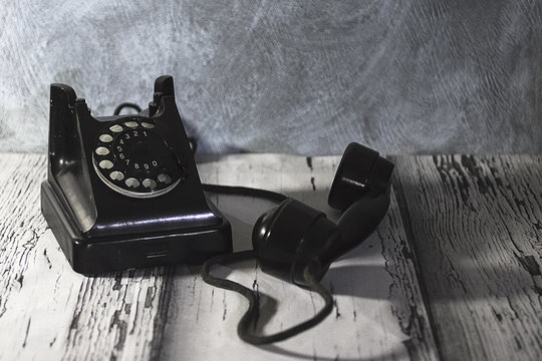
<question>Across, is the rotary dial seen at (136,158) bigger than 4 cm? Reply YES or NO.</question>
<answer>YES</answer>
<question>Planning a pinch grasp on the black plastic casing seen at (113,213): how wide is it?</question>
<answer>15.2 cm</answer>
